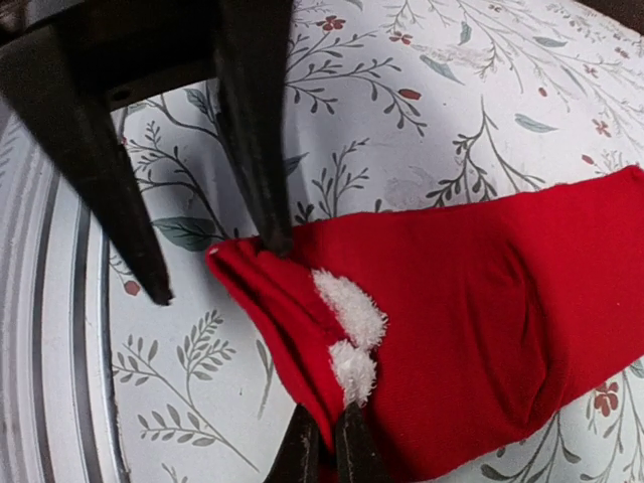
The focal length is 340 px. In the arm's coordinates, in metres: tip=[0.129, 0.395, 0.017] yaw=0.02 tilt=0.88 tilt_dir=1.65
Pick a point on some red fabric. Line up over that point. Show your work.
Red fabric: pixel (510, 297)
Going straight down, the gripper lands at: (328, 414)
Gap right in the image ≈ 0.064 m
Gap up in the image ≈ 0.034 m
Image right, in the arm's axes = (cos(yaw), sin(yaw)) = (cos(0.02), sin(0.02)) = (1.000, 0.020)
Image up, in the arm's axes = (-sin(yaw), cos(yaw)) = (-0.020, 1.000)
Move = gap right × image right + gap up × image up = 0.064 × (1.000, 0.020) + 0.034 × (-0.020, 1.000) = (0.063, 0.035) m
Target = tip + move = (0.129, 0.395) + (0.063, 0.035) = (0.192, 0.430) m
Distance to move = √(0.063² + 0.035²) = 0.072 m
Lined up to begin with (within 0.02 m)? 0.072 ≥ 0.02, so no
